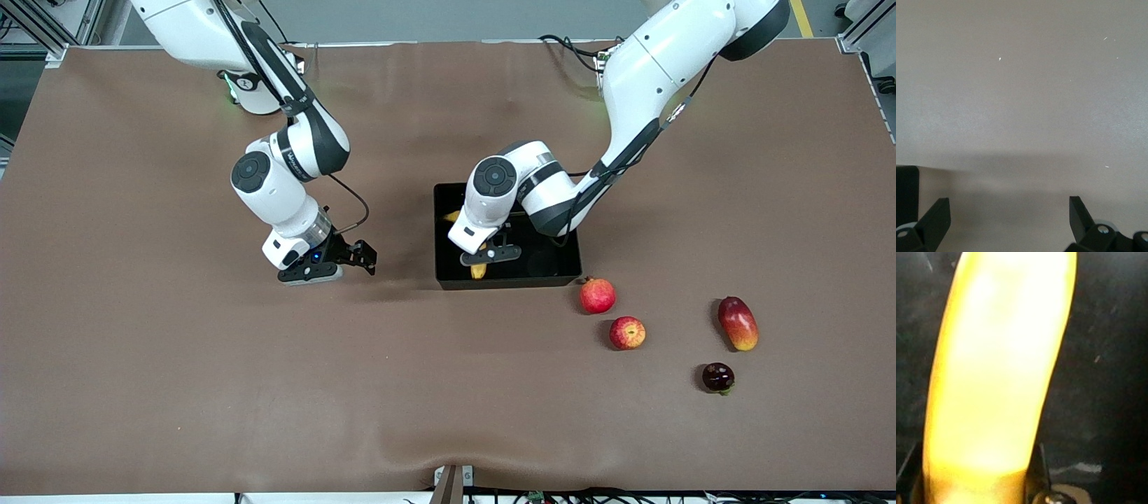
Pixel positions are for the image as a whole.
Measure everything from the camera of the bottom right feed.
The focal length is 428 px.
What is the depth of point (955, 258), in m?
0.175
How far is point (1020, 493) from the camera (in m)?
0.127
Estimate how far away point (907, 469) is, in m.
0.140
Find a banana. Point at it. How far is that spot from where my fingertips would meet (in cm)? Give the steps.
Where the fingertips would meet: at (977, 482), depth: about 16.4 cm
Banana: at (995, 384), depth: about 11.9 cm
Forward = object depth - fingertip depth = 11.9 - 16.4 = -4.5 cm
Right of the fingertips: about 0.8 cm
Down from the fingertips: about -4.5 cm
Distance = sqrt(forward^2 + right^2 + down^2) = sqrt((-4.5)^2 + 0.8^2 + (-4.5)^2) = 6.4 cm
